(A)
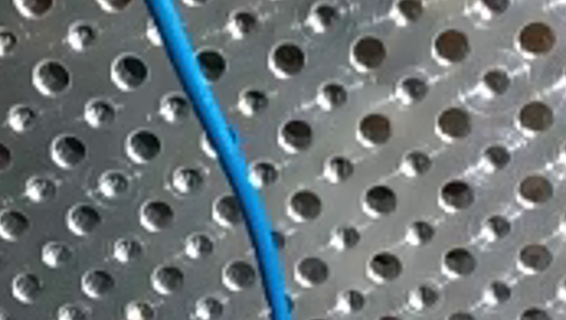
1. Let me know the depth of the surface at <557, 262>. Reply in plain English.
I'd say 26.2 cm.
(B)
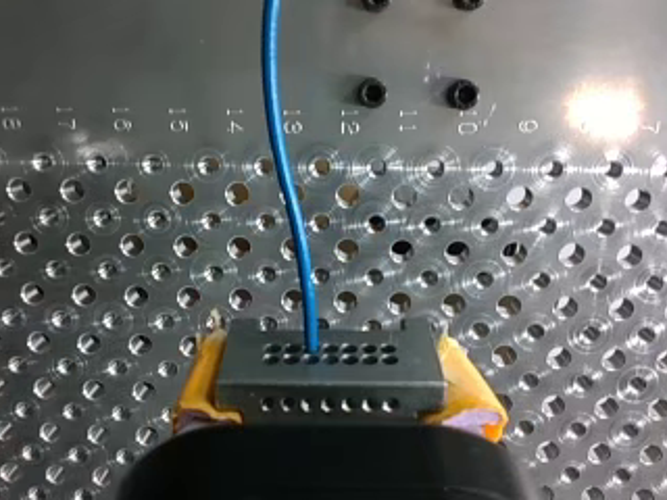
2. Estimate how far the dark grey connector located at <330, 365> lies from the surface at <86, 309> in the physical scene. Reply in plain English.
roughly 15.4 cm
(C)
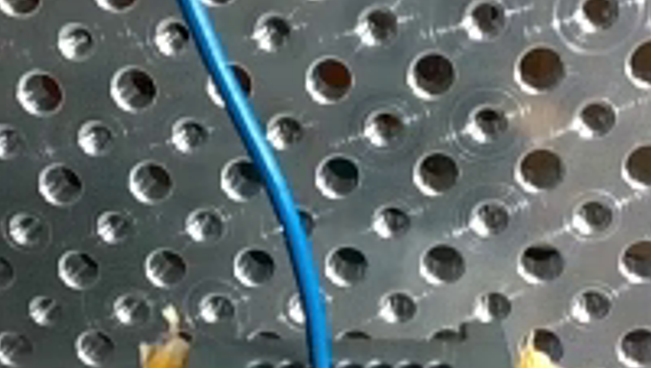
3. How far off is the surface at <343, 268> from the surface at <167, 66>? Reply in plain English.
I'd say 5.6 cm.
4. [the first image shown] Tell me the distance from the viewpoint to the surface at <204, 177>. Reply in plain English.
Its depth is about 26.0 cm.
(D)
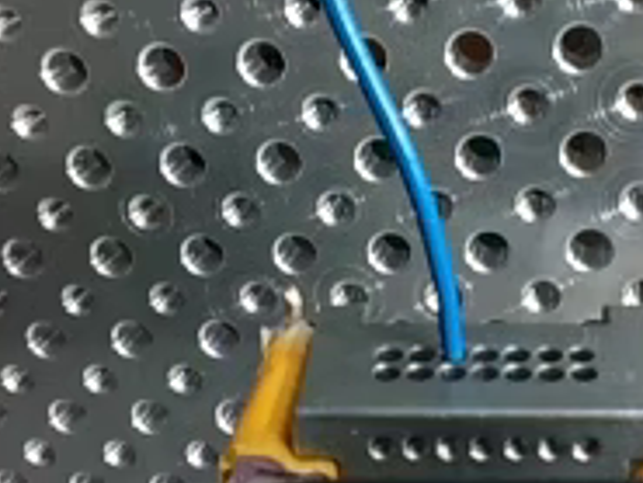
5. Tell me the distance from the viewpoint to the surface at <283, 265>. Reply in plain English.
The depth is 21.9 cm.
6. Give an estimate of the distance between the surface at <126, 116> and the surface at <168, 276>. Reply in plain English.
Somewhere around 3.5 cm.
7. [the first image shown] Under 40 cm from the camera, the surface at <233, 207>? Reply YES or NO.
YES.
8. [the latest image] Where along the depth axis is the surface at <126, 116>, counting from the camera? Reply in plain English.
Around 21.6 cm.
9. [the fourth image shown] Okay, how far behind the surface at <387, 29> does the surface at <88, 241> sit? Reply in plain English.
Around 3.8 cm, I think.
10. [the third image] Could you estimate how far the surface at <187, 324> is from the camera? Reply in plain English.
21.8 cm or so.
